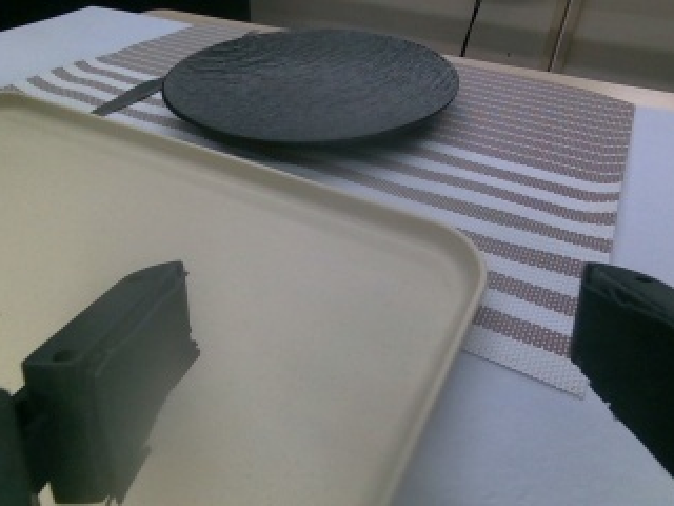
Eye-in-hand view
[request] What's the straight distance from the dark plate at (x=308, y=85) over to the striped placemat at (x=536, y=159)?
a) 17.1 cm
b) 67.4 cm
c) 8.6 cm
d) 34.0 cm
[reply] a) 17.1 cm
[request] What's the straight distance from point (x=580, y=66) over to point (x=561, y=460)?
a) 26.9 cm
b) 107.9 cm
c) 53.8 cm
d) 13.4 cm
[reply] b) 107.9 cm
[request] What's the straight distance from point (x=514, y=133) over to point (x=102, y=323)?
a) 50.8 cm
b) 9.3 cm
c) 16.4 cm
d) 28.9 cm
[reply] d) 28.9 cm
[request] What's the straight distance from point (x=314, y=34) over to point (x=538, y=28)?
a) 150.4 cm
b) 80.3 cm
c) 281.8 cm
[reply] b) 80.3 cm
